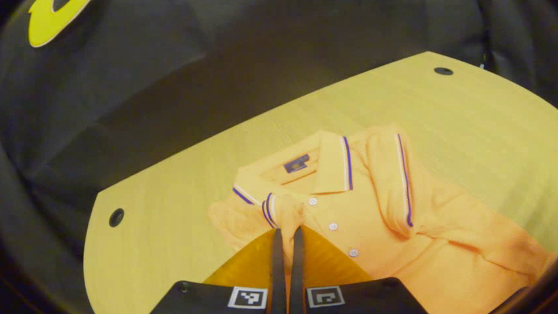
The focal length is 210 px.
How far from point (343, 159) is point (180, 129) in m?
0.36

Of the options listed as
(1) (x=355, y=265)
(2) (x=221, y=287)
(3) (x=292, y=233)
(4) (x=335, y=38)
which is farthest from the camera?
(4) (x=335, y=38)

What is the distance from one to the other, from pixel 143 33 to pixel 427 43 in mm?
780

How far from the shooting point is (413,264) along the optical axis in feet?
0.49

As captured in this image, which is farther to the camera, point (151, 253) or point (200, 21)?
point (200, 21)

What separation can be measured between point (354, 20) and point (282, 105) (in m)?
0.30

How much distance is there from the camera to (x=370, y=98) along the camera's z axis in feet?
1.28

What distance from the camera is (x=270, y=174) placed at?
318 millimetres

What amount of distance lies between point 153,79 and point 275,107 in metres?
0.29

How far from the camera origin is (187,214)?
311 mm

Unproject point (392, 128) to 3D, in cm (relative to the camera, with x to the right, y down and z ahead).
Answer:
(16.4, -4.5, 26.7)

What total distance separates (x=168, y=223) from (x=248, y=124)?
285 millimetres

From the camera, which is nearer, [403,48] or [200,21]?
[200,21]

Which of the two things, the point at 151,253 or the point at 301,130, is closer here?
the point at 151,253

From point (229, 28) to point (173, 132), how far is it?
0.29 m

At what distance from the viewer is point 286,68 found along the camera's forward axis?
41.6cm

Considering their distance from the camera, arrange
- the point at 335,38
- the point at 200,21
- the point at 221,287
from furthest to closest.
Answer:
the point at 335,38 → the point at 200,21 → the point at 221,287

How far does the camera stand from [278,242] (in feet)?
0.41

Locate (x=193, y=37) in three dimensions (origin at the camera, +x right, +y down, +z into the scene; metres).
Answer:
(-0.175, -0.260, 0.322)

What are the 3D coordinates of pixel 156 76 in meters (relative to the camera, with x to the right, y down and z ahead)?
(-0.258, -0.182, 0.348)

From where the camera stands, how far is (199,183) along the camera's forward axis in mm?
361

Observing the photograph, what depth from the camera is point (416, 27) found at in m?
0.40

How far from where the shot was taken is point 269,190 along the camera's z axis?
0.29m
